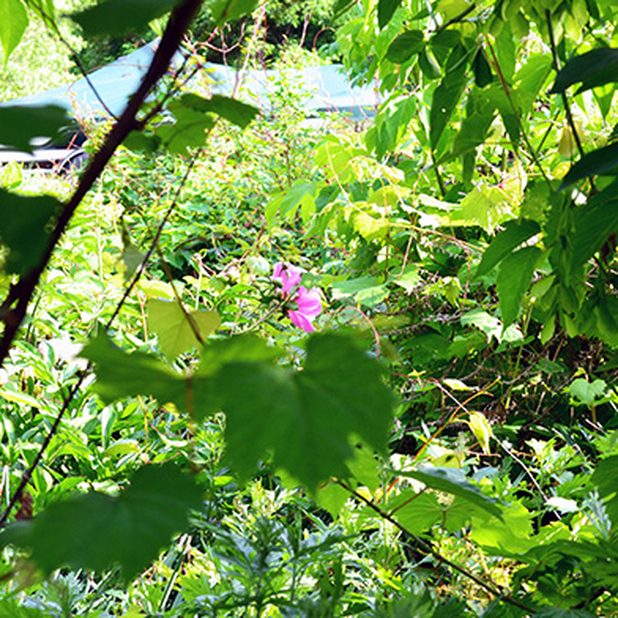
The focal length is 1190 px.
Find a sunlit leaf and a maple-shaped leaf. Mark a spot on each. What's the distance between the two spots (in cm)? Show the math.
Sunlit leaf: at (104, 527), depth ≈ 60.5 cm
Maple-shaped leaf: at (301, 410), depth ≈ 58.7 cm
Gap in the image plane ≈ 11.7 cm
Depth gap = 60.5 − 58.7 = 1.8 cm
Straight-line distance = √(gap in the image plane² + depth gap²) = √(11.7² + 1.8²) = 11.8 cm
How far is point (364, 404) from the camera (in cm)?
59.1
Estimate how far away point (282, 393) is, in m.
0.594
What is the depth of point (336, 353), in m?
0.617
